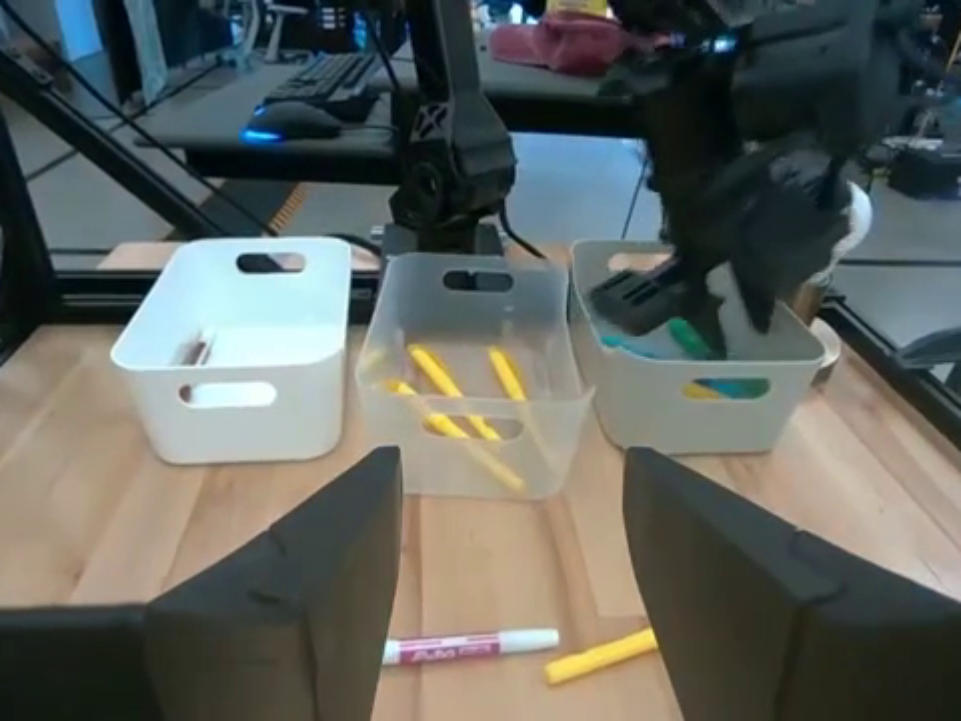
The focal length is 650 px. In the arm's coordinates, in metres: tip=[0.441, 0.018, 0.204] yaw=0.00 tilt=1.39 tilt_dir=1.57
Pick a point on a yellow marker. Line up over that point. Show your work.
Yellow marker: pixel (601, 655)
Spot straight below the gripper: below the image
Error right in the image: about 0.065 m
Error up in the image: about 0.111 m
Image right, in the arm's axes = (cos(yaw), sin(yaw)) = (cos(0.00), sin(0.00)) = (1.000, 0.000)
Image up, in the arm's axes = (-sin(yaw), cos(yaw)) = (0.000, 1.000)
Move = error right * image right + error up * image up = 0.065 * (1.000, 0.000) + 0.111 * (0.000, 1.000) = (0.065, 0.111) m
Goal = tip + move = (0.441, 0.018) + (0.065, 0.111) = (0.506, 0.129) m
Distance to move = sqrt(0.065^2 + 0.111^2) = 0.129 m
Lined up to begin with (within 0.02 m)? 0.129 >= 0.02, so no
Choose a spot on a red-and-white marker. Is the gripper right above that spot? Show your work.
Red-and-white marker: pixel (473, 647)
Spot straight below the gripper: below the image
Error right in the image: about 0.003 m
Error up in the image: about 0.115 m
Image right, in the arm's axes = (cos(yaw), sin(yaw)) = (cos(0.00), sin(0.00)) = (1.000, 0.000)
Image up, in the arm's axes = (-sin(yaw), cos(yaw)) = (0.000, 1.000)
Move = error right * image right + error up * image up = 0.003 * (1.000, 0.000) + 0.115 * (0.000, 1.000) = (0.003, 0.115) m
Goal = tip + move = (0.441, 0.018) + (0.003, 0.115) = (0.444, 0.133) m
Distance to move = sqrt(0.003^2 + 0.115^2) = 0.115 m
Lined up (within 0.02 m)? 0.115 >= 0.02, so no
